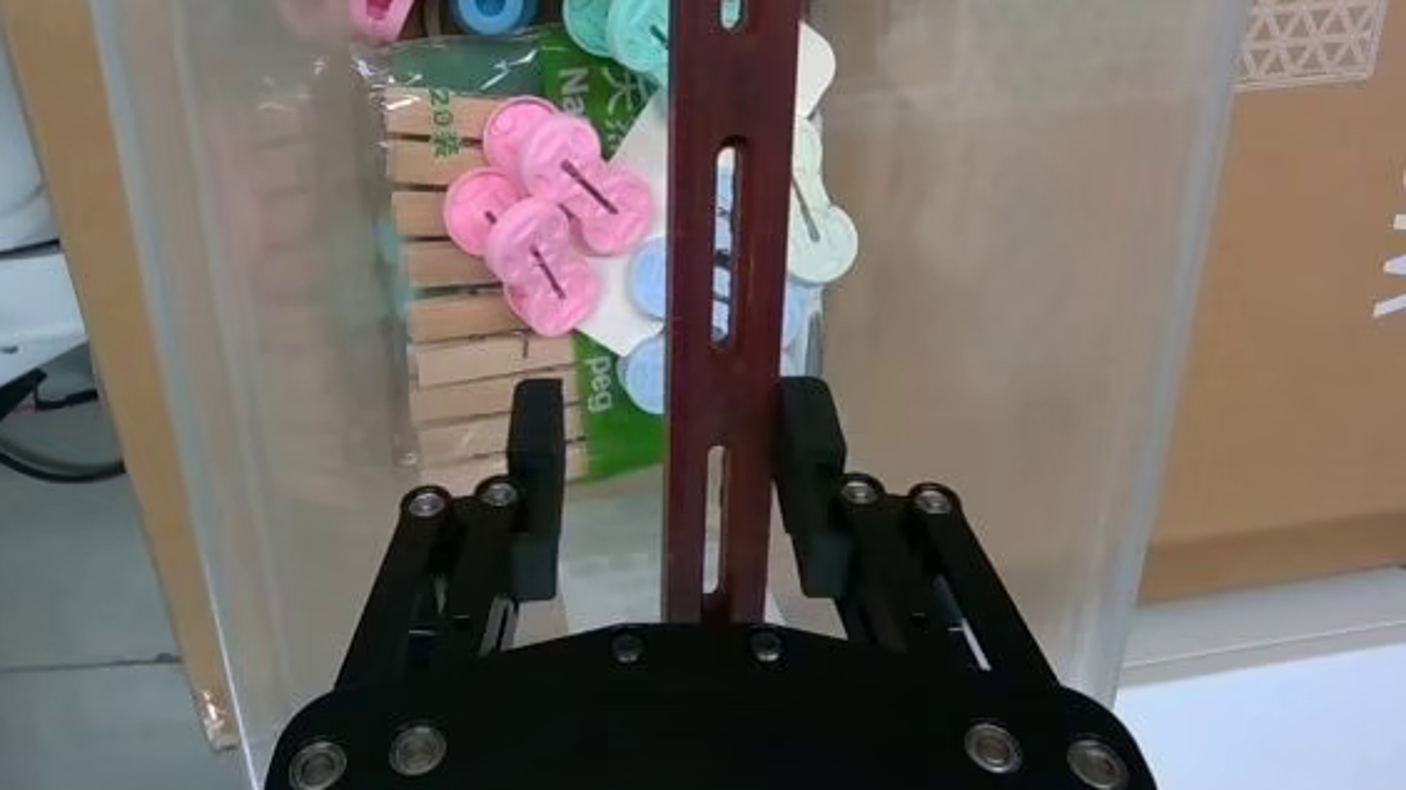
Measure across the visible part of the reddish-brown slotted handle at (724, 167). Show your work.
True size ≈ 1.9 cm
Endpoints: (671, 167), (788, 168)
Size in pixels = √((788 - 671)² + (168 - 167)²) = 117 px
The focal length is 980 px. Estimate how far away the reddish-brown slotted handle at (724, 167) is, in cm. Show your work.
Depth = focal length · true size / size in pixels = 980 · 1.9 / 117 = 15.9 cm
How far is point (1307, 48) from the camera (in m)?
0.340
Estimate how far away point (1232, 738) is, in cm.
40.5
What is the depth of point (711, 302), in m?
0.159
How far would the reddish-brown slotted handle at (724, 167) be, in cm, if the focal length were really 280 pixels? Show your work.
Depth = focal length · true size / size in pixels = 280 · 1.9 / 117 = 4.5 cm
